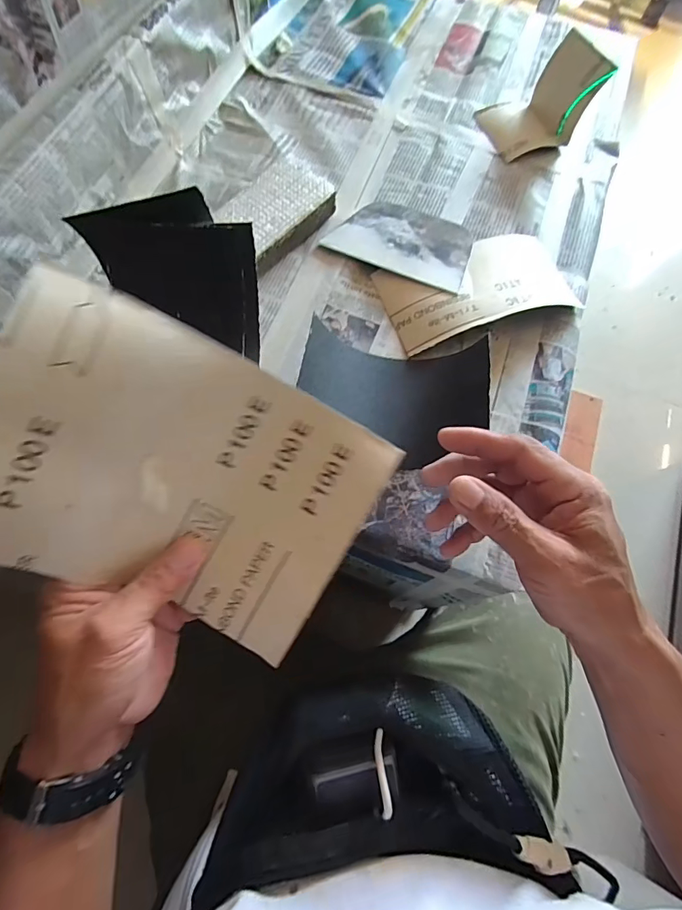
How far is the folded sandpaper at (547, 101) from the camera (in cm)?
50.9
